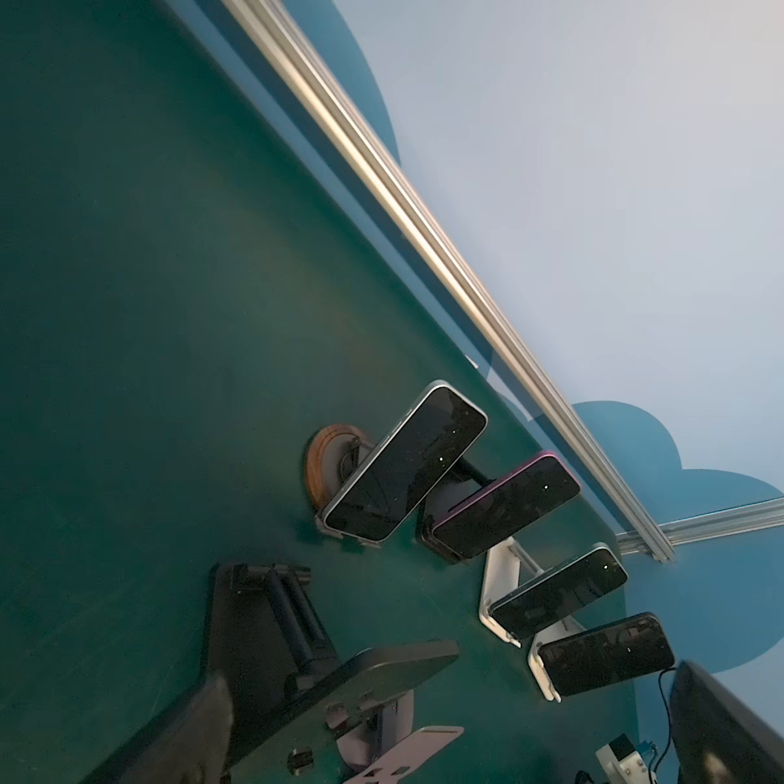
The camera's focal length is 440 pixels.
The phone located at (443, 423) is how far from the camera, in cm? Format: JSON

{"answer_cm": 33.3}

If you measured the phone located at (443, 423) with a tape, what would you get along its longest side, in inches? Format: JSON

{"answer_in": 5.7}

